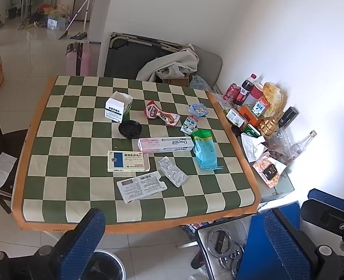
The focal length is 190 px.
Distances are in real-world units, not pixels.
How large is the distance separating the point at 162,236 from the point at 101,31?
9.364ft

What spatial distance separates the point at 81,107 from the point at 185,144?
1.490 ft

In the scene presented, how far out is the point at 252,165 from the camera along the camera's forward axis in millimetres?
804

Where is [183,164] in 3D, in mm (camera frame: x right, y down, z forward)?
(42, 91, 707)

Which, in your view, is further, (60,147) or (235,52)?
(235,52)

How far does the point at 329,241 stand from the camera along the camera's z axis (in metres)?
0.561

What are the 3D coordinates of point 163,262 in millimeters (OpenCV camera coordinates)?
(-68, 791, 1074)

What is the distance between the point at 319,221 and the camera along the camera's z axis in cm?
10.5

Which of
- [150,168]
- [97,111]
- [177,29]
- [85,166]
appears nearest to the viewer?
[85,166]

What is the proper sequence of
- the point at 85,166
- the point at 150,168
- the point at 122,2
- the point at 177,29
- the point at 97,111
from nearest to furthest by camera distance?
the point at 85,166 < the point at 150,168 < the point at 97,111 < the point at 122,2 < the point at 177,29

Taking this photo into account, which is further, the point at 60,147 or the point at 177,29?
the point at 177,29

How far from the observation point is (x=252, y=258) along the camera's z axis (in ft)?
2.444

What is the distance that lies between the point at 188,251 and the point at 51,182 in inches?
41.32

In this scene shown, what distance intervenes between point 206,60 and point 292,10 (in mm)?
844

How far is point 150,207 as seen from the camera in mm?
558

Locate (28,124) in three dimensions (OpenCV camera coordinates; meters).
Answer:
(-1.290, -0.160, 1.371)

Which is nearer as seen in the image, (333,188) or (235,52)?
(333,188)

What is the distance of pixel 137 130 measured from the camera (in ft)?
2.387

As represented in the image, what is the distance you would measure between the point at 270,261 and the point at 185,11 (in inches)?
67.91

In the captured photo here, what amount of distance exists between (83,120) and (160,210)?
1.471 feet

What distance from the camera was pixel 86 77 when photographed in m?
0.868

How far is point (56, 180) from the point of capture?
51.0 cm

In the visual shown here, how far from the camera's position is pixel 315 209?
0.367 ft
